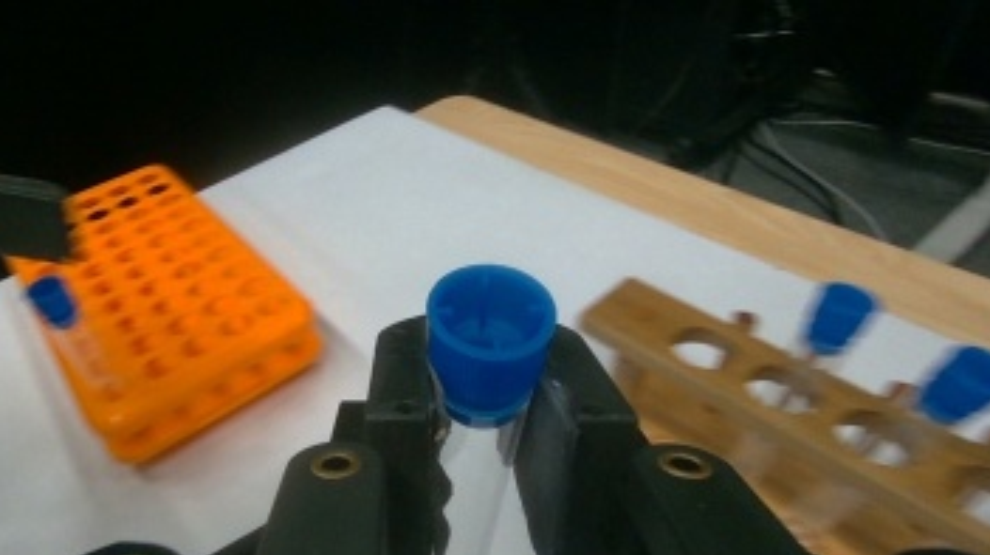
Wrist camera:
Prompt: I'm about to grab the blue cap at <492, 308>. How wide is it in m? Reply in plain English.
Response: In reality, the blue cap at <492, 308> is 0.013 metres wide.

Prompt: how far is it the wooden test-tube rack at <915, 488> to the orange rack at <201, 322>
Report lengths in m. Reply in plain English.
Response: The 3D distance between the wooden test-tube rack at <915, 488> and the orange rack at <201, 322> comes to 0.307 metres.

